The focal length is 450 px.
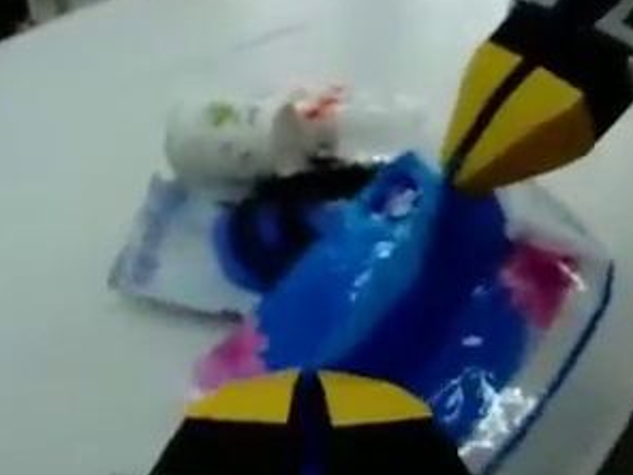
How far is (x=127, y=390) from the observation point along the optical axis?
0.740 feet

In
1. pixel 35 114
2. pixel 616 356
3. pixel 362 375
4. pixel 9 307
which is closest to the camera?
pixel 362 375

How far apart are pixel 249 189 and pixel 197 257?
0.065 m

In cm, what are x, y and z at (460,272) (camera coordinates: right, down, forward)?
(4.5, 1.2, 13.7)

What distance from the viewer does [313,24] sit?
1.980 feet

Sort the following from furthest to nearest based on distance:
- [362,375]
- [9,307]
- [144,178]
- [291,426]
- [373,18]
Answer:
1. [373,18]
2. [144,178]
3. [9,307]
4. [362,375]
5. [291,426]

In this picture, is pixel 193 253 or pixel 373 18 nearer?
pixel 193 253

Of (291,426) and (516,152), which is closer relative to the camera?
(291,426)

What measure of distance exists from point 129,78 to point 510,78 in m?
0.519

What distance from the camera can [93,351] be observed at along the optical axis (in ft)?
0.798

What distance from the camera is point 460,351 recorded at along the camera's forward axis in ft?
0.432

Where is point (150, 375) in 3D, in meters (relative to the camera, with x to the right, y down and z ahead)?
(-0.090, 0.078, 0.233)

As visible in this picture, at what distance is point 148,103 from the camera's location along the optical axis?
0.462m

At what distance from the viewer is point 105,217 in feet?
1.083

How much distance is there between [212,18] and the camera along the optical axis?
67.2cm

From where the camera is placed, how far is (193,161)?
12.09 inches

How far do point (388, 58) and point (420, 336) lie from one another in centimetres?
44.0

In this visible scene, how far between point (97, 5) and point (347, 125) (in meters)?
0.891

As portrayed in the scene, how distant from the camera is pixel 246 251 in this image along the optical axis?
276 millimetres

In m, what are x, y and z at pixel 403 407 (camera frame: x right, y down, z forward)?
(0.019, 0.038, 0.095)

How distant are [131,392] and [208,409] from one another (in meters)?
0.159

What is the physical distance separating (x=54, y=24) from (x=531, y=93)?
104.6 centimetres

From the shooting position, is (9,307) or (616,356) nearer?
(616,356)
